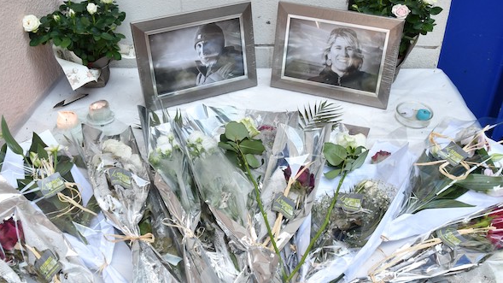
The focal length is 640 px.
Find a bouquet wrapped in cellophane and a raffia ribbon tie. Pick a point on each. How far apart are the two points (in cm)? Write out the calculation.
Bouquet wrapped in cellophane: pixel (48, 179), depth ≈ 118.3 cm
Raffia ribbon tie: pixel (131, 238), depth ≈ 114.0 cm
Gap in the image plane ≈ 18.9 cm
Depth gap = 118.3 − 114.0 = 4.3 cm
Distance = √(gap in the image plane² + depth gap²) = √(18.9² + 4.3²) = 19.4 cm
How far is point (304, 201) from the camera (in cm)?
116.5
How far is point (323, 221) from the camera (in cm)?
117.6
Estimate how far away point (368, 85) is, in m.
1.537
